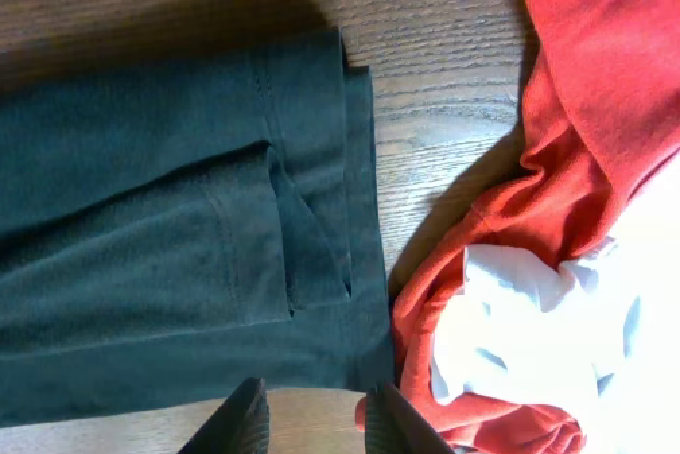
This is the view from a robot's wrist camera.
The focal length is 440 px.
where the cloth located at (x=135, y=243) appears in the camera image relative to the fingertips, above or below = above
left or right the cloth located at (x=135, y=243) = left
